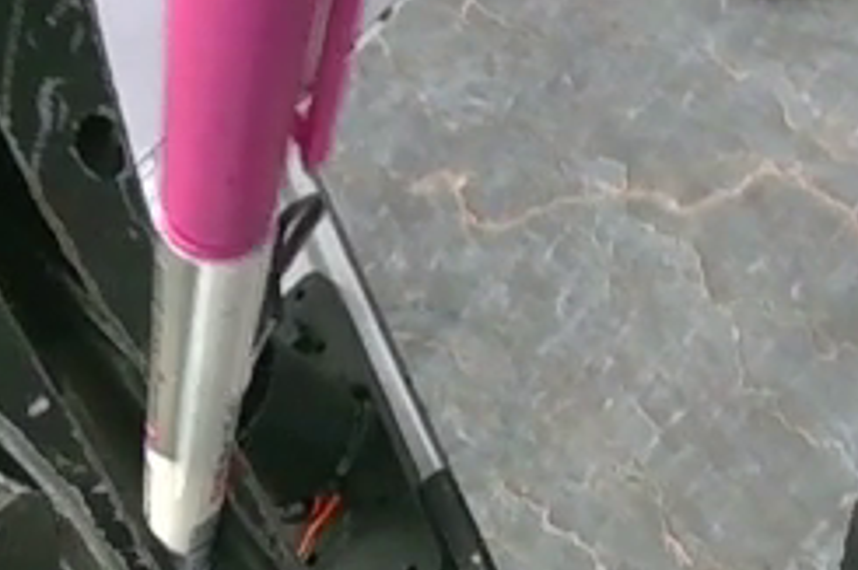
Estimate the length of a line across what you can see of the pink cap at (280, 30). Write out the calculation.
Real span: about 1.5 cm
Opposite edges: (165, 28), (358, 32)
Apparent span = sqrt((358 - 165)^2 + (32 - 28)^2) = 193 px
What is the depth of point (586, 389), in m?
0.525
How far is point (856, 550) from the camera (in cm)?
14.4
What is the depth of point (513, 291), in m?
0.576
